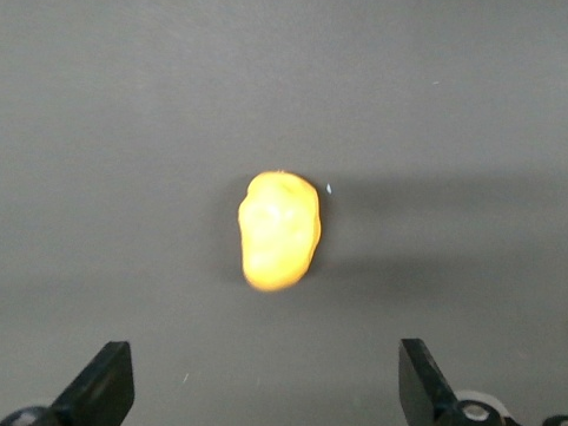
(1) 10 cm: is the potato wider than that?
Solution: No
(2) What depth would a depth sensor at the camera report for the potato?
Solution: 33.4 cm
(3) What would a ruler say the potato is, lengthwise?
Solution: 8.9 cm
